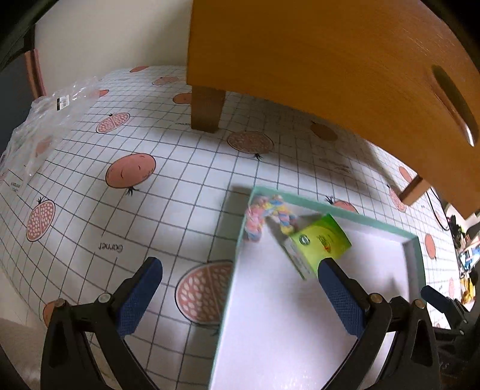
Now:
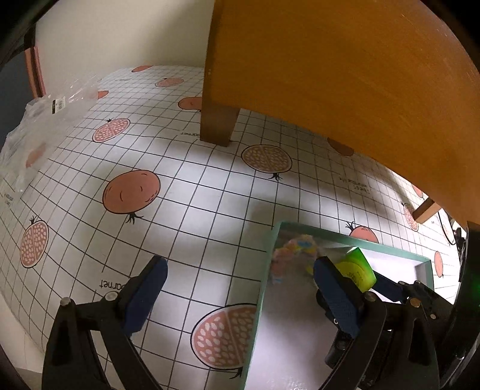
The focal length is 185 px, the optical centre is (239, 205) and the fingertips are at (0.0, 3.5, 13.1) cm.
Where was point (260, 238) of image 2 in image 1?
[239, 205]
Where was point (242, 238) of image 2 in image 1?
[224, 204]
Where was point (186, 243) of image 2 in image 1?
[175, 209]
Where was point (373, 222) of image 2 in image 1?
[355, 199]
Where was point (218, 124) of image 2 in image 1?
[205, 112]
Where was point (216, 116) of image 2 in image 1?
[203, 104]
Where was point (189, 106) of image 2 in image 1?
[182, 101]
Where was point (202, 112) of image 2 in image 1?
[192, 104]
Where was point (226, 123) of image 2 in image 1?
[212, 111]
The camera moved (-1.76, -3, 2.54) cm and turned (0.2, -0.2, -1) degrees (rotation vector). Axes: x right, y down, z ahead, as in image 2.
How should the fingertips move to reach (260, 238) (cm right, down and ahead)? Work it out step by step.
In image 1: (239, 205)
Lens distortion: small
With the camera's turn undone = (239, 205) rotated by (-0.2, 0.2, 1) degrees = (240, 206)
Shift in y = 206 - 238 = -32 px
Pixels from centre = 206 - 205 = 1 px
Depth = (focal length * move down - pixels from centre * move ahead) / shift = (185 * (-3) - 1 * 2.54) / (-32) = (-555 - 2.54) / (-32) = -557.54 / (-32) = 17.4 cm
Right of the camera = (x - centre x) * depth / focal length = (260 - 239) * 17.4 / 185 = 2.0 cm
Down from the camera = (y - centre y) * depth / focal length = (238 - 205) * 17.4 / 185 = 3.1 cm
Offset = (right, down, depth) - fingertips = (2.0, 3.1, 17.4) - (0.0, 3.5, 13.1) = (2.0, -0.4, 4.3) cm
Between the fingers? no
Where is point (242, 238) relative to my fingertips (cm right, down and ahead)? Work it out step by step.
In image 1: (224, 204)
Lens distortion: small
With the camera's turn undone = (224, 204) rotated by (-0.2, 0.2, 1) degrees = (225, 204)
Shift in y = 204 - 238 = -34 px
Pixels from centre = 204 - 205 = -1 px
Depth = (focal length * move down - pixels from centre * move ahead) / shift = (185 * (-3) - (-1) * 2.54) / (-34) = (-555 - (-2.54)) / (-34) = -552.46 / (-34) = 16.2 cm
Right of the camera = (x - centre x) * depth / focal length = (242 - 239) * 16.2 / 185 = 0.3 cm
Down from the camera = (y - centre y) * depth / focal length = (238 - 205) * 16.2 / 185 = 2.9 cm
Offset = (right, down, depth) - fingertips = (0.3, 2.9, 16.2) - (0.0, 3.5, 13.1) = (0.3, -0.6, 3.1) cm
Between the fingers? no
